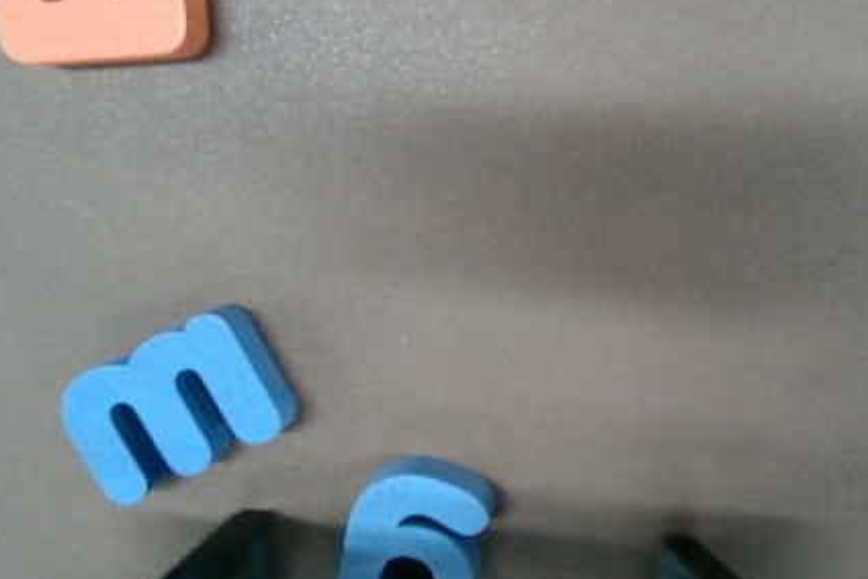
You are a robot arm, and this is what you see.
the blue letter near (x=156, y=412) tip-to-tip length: 4 cm
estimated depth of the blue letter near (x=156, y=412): 13 cm
